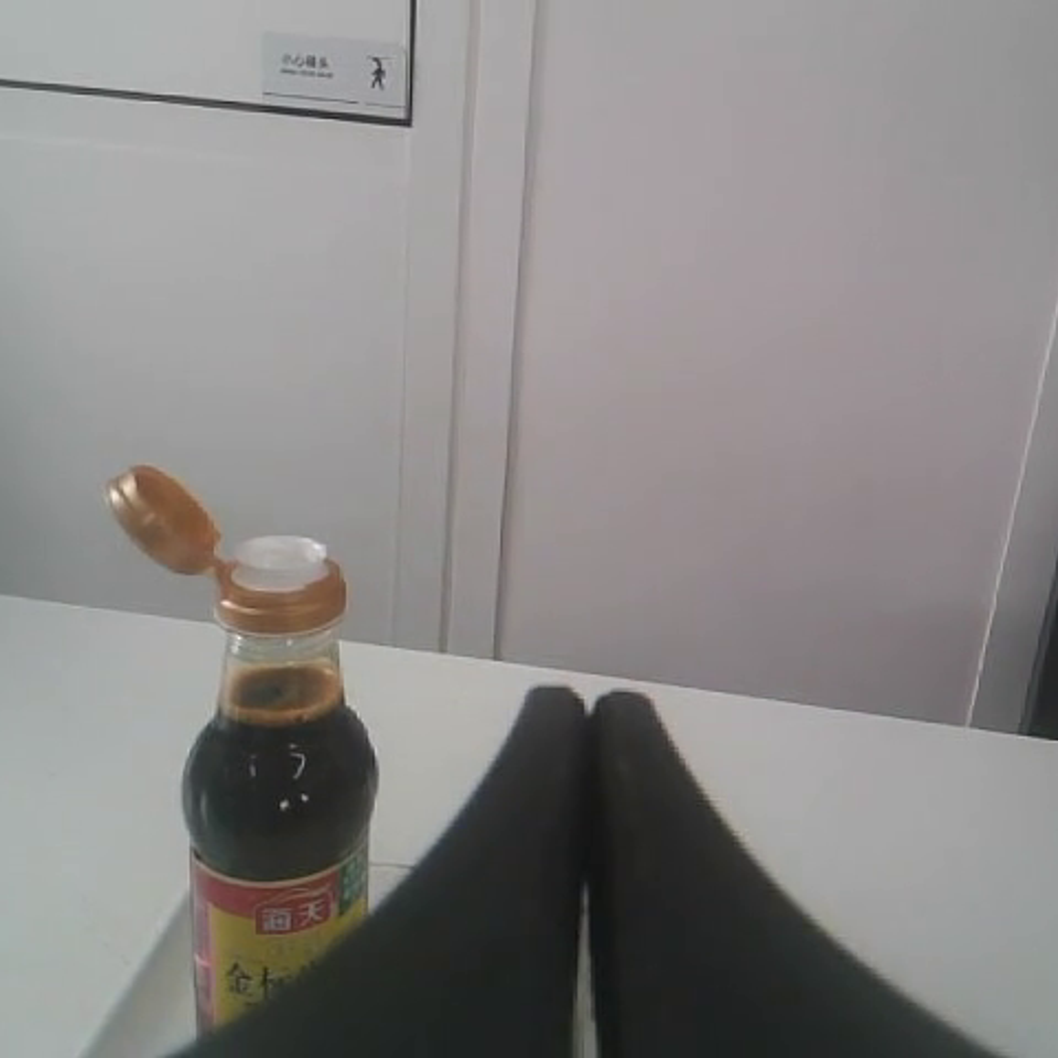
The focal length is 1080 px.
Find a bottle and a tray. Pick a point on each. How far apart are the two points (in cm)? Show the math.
Bottle: pixel (278, 816), depth ~ 36.2 cm
Tray: pixel (146, 988), depth ~ 48.4 cm
Offset in the image plane ~ 14.6 cm
Depth offset = 48.4 - 36.2 = 12.2 cm
Distance = sqrt(offset in the image plane**2 + depth offset**2) = sqrt(14.6**2 + 12.2**2) = 19.0 cm
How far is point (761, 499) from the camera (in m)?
1.222
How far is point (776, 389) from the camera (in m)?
1.186
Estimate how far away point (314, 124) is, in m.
1.180
